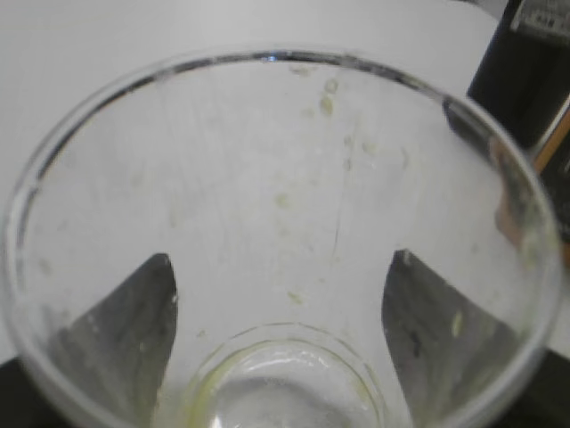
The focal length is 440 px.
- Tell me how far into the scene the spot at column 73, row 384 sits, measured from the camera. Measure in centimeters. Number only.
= 6.3
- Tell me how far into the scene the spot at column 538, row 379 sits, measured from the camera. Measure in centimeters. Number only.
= 6.6
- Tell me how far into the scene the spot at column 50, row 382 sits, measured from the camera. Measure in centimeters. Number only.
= 6.3
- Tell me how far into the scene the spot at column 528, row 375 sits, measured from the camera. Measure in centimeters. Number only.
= 6.7
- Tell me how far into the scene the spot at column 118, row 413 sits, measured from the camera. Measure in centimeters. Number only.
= 7.6
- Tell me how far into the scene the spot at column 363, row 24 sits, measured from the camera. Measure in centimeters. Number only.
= 46.1
